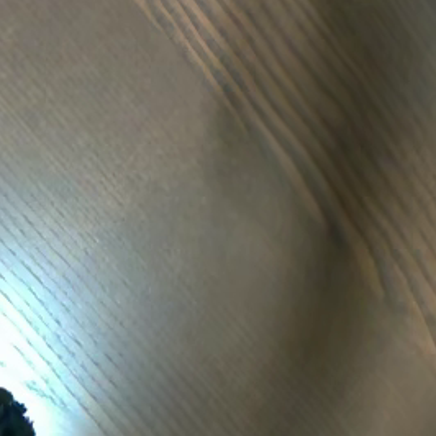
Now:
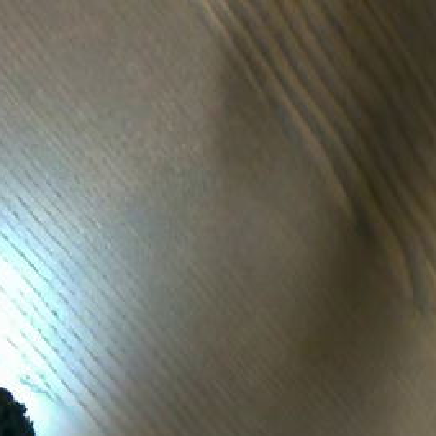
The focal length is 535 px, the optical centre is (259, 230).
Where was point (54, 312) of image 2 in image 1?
[57, 320]
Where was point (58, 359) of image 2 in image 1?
[61, 365]
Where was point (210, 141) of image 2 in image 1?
[195, 162]
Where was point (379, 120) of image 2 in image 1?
[344, 139]
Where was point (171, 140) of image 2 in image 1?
[160, 162]
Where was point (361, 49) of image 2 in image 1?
[324, 79]
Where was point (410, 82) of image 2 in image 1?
[369, 106]
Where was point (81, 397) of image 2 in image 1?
[83, 401]
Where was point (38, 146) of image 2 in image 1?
[42, 170]
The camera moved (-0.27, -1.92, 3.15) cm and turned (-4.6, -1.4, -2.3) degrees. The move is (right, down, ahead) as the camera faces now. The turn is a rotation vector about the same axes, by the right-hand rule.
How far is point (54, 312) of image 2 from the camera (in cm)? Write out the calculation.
Match in image 1: (57, 320)
Lens distortion: small
With the camera's turn undone = (57, 320) rotated by (4.6, 1.4, 2.3) degrees = (71, 268)
Shift in y = 268 − 312 = -44 px
Pixels from centre = 268 − 230 = 38 px
Depth = (focal length × move down − pixels from centre × move ahead) / shift = (535 × (-1.92) − 38 × 3.15) / (-44) = (-1027.2 − 119.7) / (-44) = -1146.9 / (-44) = 26.1 cm
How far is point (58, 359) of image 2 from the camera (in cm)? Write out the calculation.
Match in image 1: (61, 365)
Lens distortion: small
With the camera's turn undone = (61, 365) rotated by (4.6, 1.4, 2.3) degrees = (75, 312)
Shift in y = 312 − 359 = -47 px
Pixels from centre = 312 − 230 = 82 px
Depth = (focal length × move down − pixels from centre × move ahead) / shift = (535 × (-1.92) − 82 × 3.15) / (-47) = (-1027.2 − 258.3) / (-47) = -1285.5 / (-47) = 27.4 cm
